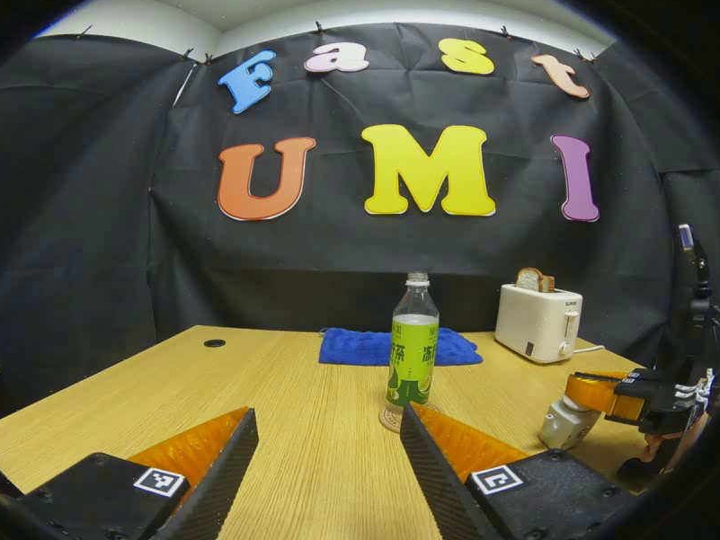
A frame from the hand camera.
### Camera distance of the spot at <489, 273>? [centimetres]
68 centimetres

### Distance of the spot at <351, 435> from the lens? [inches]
11 inches

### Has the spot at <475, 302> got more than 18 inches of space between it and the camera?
Yes

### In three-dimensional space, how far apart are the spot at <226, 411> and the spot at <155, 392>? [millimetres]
133 millimetres

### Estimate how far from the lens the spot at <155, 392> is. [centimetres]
30 centimetres

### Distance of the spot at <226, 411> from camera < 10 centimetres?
No

